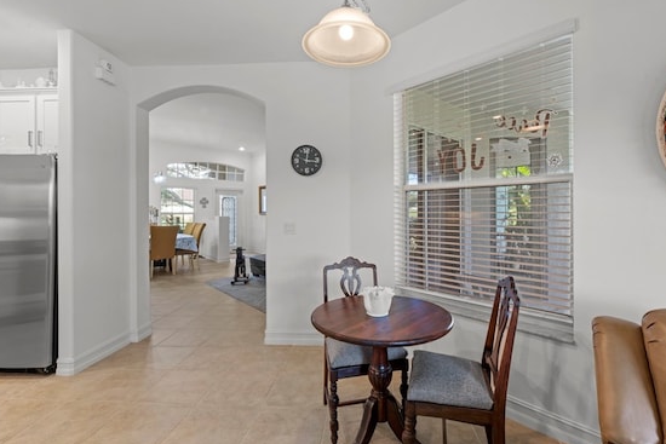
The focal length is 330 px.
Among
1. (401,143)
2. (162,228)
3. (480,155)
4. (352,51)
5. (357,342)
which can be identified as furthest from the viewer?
(162,228)

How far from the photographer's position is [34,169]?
8.98ft

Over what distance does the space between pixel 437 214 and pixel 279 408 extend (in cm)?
173

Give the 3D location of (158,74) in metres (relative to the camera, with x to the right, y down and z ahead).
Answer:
(-1.69, -1.44, 3.39)

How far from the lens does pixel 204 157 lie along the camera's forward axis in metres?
9.14

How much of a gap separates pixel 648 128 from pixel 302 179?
97.7 inches

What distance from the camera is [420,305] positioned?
1906 mm

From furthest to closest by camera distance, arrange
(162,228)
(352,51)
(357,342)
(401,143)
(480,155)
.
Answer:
1. (162,228)
2. (401,143)
3. (480,155)
4. (352,51)
5. (357,342)

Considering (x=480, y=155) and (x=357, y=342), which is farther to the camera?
(x=480, y=155)

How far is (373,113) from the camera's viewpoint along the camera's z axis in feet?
9.61

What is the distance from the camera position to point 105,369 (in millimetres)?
2824

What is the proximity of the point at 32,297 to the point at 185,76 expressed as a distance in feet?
7.45

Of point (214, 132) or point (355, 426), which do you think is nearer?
point (355, 426)

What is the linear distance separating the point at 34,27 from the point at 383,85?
9.08 ft

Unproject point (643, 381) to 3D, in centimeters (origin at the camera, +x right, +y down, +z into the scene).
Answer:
(105, 54, 106)

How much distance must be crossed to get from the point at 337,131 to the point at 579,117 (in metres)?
1.97

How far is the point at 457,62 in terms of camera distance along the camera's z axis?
7.45 feet

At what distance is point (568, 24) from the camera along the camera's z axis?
5.62 ft

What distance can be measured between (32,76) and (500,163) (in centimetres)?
441

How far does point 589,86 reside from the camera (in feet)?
5.41

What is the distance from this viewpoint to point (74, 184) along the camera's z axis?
2.79 meters

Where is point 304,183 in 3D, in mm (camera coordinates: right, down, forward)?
(-259, -369, 3218)

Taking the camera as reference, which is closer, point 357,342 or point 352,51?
point 357,342
